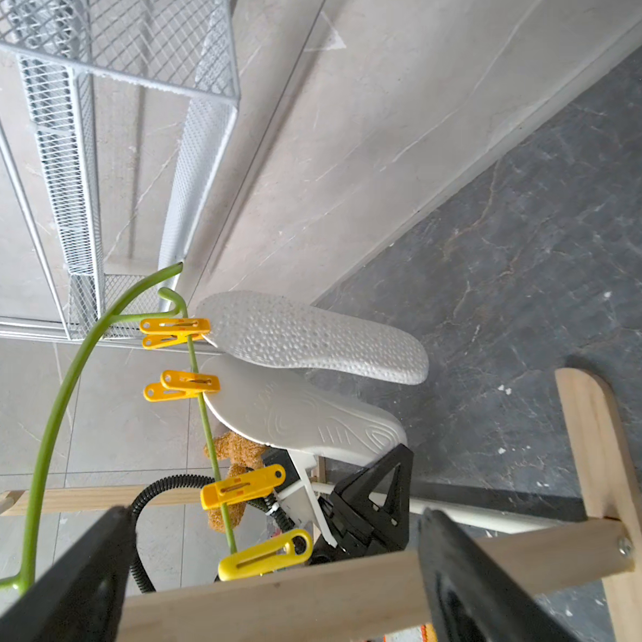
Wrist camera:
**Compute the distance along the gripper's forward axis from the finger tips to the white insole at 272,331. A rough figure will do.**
19 cm

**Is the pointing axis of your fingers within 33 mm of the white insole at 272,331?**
no

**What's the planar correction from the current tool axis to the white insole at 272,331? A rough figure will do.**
left: 1 cm, down: 5 cm

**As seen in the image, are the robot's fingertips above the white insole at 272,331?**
no

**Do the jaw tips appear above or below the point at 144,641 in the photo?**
above

